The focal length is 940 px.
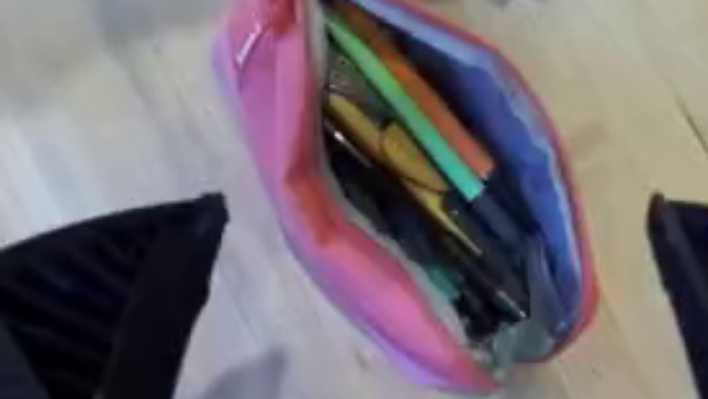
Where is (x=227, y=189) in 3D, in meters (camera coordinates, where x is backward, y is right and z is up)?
(-0.461, -0.060, 0.005)

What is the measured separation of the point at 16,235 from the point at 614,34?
31.5 cm

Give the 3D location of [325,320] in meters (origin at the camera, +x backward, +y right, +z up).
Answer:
(-0.453, -0.013, -0.057)

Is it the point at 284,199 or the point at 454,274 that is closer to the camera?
the point at 284,199

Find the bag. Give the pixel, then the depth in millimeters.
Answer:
(415,173), 427 millimeters

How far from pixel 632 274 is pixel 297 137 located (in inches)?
7.49

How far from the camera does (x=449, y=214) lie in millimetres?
430

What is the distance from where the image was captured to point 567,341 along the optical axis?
1.318 feet

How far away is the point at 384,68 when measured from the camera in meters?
0.424

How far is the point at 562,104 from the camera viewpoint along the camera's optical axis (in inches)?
19.00

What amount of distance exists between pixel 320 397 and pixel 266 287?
5.7 centimetres

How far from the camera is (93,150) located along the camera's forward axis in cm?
46.1

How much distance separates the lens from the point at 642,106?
19.11 inches

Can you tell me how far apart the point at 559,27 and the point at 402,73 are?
0.379 feet

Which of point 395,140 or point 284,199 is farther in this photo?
point 395,140

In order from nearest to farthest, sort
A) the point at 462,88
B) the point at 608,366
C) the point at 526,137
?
the point at 526,137 → the point at 462,88 → the point at 608,366

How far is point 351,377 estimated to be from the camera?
44.9 centimetres

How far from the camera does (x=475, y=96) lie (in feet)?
1.293
